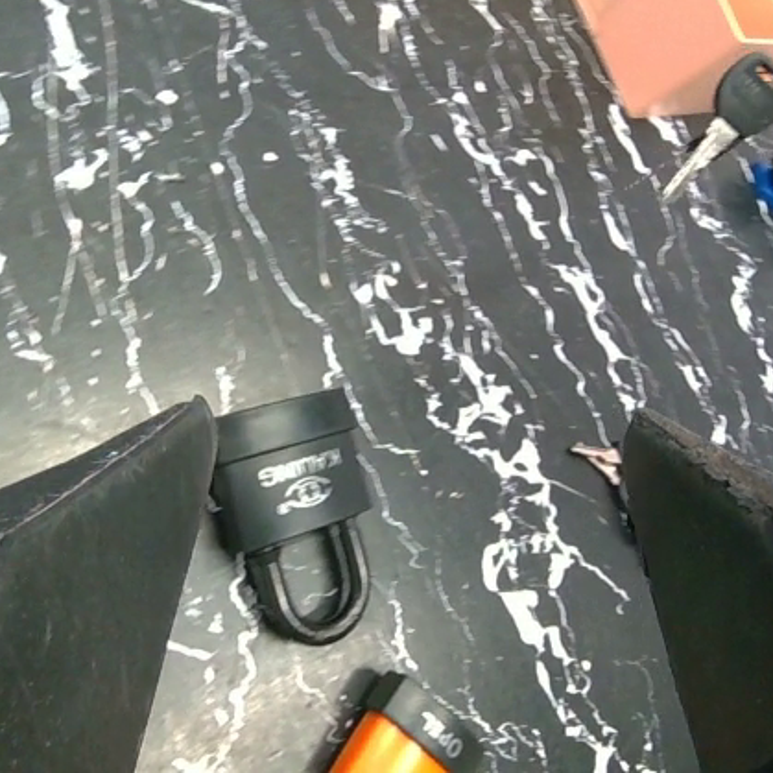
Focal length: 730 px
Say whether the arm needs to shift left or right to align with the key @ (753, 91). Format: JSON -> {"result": "right"}
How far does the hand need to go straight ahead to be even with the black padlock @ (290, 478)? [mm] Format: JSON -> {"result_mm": 42}
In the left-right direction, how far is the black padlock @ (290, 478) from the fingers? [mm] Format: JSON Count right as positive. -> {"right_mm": -44}
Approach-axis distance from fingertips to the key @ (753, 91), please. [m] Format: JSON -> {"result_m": 0.158}
